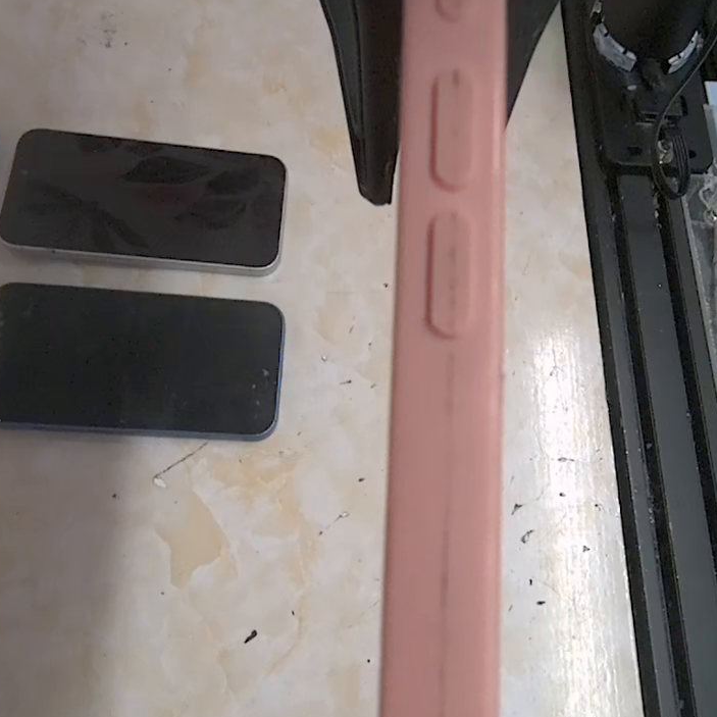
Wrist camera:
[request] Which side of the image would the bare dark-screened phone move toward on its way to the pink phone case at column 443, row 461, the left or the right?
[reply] right
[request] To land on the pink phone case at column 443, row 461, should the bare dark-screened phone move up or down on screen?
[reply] down
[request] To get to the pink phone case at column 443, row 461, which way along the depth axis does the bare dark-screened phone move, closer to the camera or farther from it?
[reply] closer
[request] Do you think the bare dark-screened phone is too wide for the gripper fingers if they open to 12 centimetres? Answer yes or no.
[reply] no
